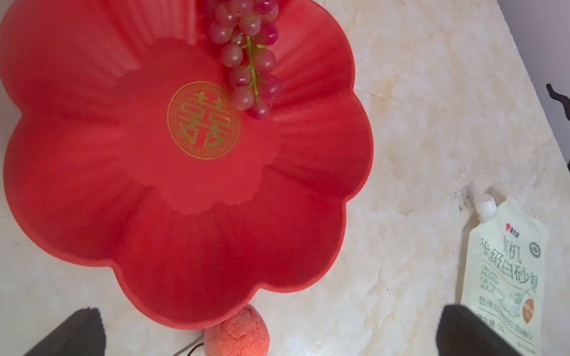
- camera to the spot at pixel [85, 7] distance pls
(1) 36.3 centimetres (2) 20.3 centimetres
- 2
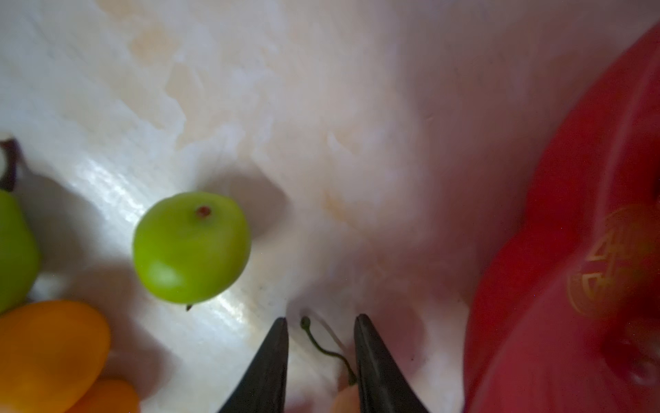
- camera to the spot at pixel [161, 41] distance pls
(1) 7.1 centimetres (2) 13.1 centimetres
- 1
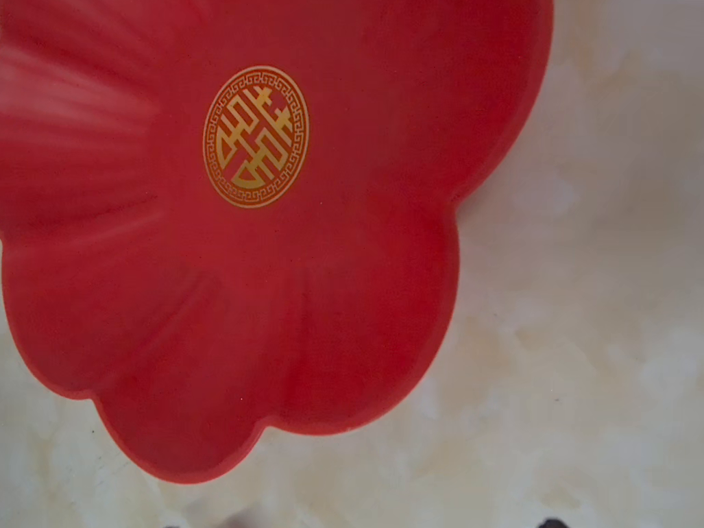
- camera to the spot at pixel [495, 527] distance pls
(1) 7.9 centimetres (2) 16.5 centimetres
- 2
